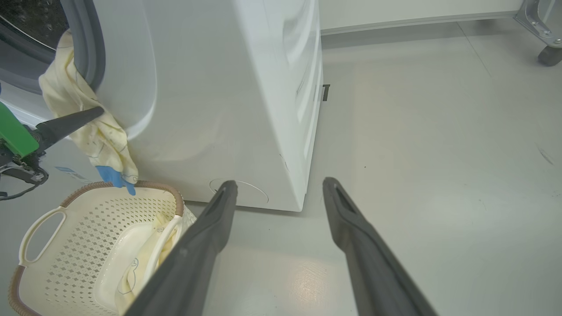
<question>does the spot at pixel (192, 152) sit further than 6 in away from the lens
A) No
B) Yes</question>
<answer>B</answer>
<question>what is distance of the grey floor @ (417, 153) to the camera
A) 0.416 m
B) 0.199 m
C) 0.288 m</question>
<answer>A</answer>
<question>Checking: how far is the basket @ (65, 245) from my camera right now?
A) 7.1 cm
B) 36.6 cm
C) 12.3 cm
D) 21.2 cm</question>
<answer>B</answer>
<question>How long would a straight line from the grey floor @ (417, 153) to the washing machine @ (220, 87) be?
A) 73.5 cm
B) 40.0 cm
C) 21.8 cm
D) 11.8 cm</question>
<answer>B</answer>
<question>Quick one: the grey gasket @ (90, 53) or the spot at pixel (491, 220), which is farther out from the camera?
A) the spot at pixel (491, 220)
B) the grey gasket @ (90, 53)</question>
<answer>A</answer>
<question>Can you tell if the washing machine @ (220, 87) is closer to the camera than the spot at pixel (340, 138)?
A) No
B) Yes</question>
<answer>B</answer>
